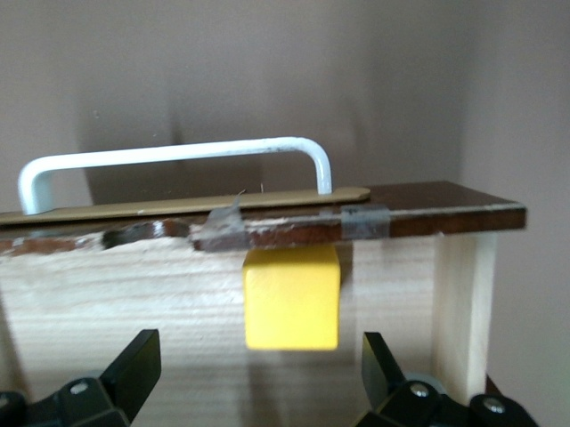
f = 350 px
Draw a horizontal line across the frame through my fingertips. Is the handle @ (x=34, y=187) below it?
no
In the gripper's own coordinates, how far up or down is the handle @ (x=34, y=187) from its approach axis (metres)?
0.072 metres up
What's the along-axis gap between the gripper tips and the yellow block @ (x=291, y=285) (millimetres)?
around 21 millimetres
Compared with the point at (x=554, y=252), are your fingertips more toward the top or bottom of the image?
bottom
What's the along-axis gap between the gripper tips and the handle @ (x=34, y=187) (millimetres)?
around 31 millimetres
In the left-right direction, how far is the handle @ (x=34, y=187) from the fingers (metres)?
0.126 metres to the left
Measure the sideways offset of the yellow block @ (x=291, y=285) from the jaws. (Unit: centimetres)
1.3 centimetres to the right
